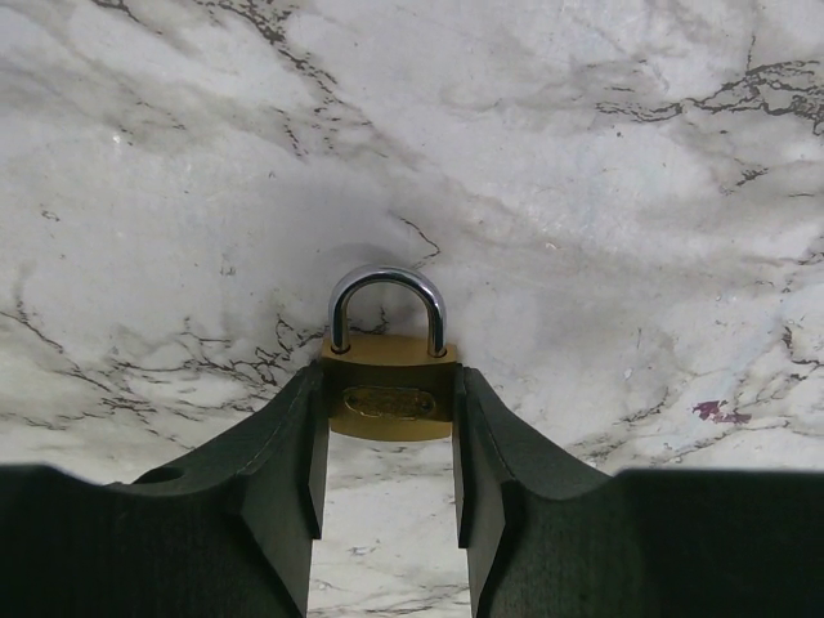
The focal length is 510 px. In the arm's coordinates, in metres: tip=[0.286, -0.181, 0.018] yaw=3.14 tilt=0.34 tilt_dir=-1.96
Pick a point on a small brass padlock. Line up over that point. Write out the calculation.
Small brass padlock: pixel (386, 406)
Going straight down, the gripper lands at: (393, 379)
Offset right in the image ≈ -0.003 m
Offset up in the image ≈ -0.001 m
Image right, in the arm's axes = (cos(yaw), sin(yaw)) = (cos(3.14), sin(3.14)) = (-1.000, 0.002)
Image up, in the arm's axes = (-sin(yaw), cos(yaw)) = (-0.002, -1.000)
Move = offset right × image right + offset up × image up = -0.003 × (-1.000, 0.002) + (-0.001) × (-0.002, -1.000) = (0.003, 0.001) m
Goal = tip + move = (0.286, -0.181) + (0.003, 0.001) = (0.289, -0.180) m
Distance to move = √(0.003² + 0.001²) = 0.003 m
Lined up before moving (within 0.02 m)? 0.003 < 0.02, so yes
